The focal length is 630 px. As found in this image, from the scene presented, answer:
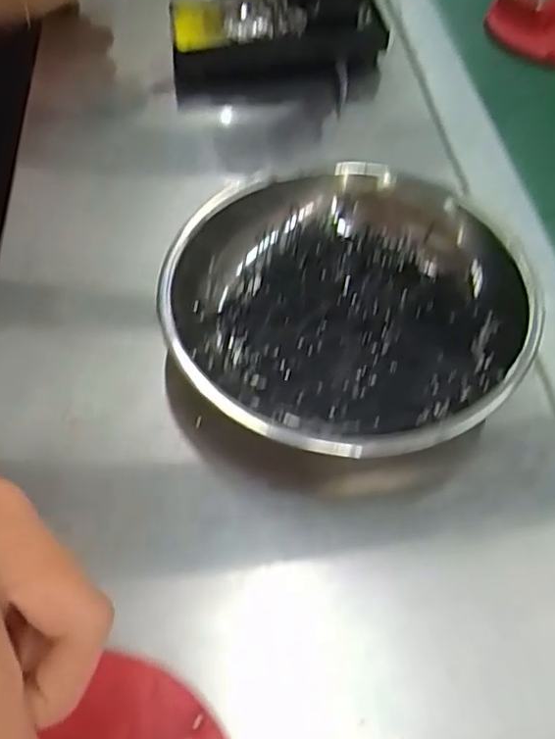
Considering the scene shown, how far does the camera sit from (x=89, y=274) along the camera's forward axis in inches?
33.63

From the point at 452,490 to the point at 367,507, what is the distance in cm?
18.4

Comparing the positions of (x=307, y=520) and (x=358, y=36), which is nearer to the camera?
(x=358, y=36)

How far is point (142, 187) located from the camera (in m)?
0.743

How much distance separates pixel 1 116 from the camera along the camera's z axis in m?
0.631

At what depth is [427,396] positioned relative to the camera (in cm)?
32.0

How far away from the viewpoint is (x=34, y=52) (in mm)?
562

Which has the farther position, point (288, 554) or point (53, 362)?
point (288, 554)

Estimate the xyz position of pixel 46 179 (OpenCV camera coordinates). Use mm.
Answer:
(-258, -212, 711)

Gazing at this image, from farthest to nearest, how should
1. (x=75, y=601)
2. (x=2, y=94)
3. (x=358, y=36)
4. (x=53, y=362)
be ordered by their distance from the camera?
(x=53, y=362)
(x=2, y=94)
(x=358, y=36)
(x=75, y=601)

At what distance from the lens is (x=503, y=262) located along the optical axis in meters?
0.345

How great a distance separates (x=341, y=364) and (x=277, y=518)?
112.5cm

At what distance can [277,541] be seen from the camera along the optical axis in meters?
1.400

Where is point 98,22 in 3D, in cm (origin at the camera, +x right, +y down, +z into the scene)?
(-15.7, -30.4, 55.8)

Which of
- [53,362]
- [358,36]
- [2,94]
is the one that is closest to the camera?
[358,36]

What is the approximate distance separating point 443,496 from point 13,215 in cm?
98.0

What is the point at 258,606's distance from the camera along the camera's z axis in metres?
1.363

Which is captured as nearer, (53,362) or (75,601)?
(75,601)

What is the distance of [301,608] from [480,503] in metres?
0.437

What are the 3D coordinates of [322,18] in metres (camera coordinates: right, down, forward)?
(0.034, -0.270, 0.487)

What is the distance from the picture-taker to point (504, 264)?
1.133 feet

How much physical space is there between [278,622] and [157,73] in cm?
111.7

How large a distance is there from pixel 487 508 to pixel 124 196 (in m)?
0.941
